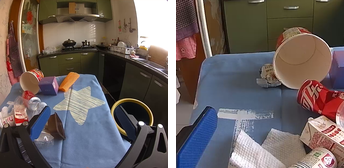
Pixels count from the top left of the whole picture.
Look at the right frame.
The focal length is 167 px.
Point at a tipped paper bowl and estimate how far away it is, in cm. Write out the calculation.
Location: (300, 60)
Edge pixels: (277, 49), (327, 74)
Apparent size = sqrt((327 - 277)**2 + (74 - 49)**2) = 56 px
Physical size ~ 13.2 cm
Distance = focal length * physical size / apparent size = 167 * 13.2 / 56 = 39.4 cm
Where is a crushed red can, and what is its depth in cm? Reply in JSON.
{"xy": [319, 101], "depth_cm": 28.3}
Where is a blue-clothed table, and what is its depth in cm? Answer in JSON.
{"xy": [235, 79], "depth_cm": 41.4}
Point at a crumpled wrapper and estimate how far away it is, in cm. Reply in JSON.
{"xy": [268, 77], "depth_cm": 38.1}
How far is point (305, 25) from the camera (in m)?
1.64
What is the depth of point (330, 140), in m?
0.21
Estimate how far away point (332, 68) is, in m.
0.38
